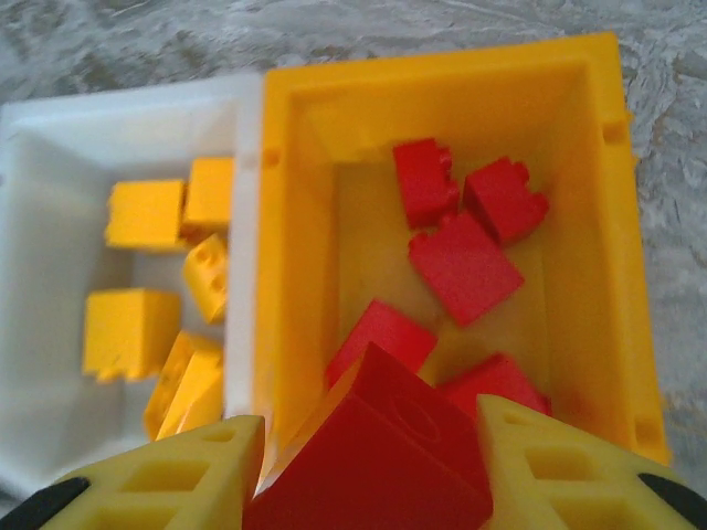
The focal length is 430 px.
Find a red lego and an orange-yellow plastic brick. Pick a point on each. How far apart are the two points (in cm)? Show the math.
Red lego: pixel (460, 262), depth ≈ 17.8 cm
Orange-yellow plastic brick: pixel (130, 330), depth ≈ 20.4 cm
Difference in the image plane ≈ 15.3 cm
Depth difference = 20.4 − 17.8 = 2.6 cm
Distance = √(difference in the image plane² + depth difference²) = √(15.3² + 2.6²) = 15.5 cm
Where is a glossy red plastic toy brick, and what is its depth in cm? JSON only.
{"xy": [383, 326], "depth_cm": 18.0}
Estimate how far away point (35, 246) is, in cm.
18.6
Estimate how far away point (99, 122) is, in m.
0.177
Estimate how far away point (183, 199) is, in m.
0.212
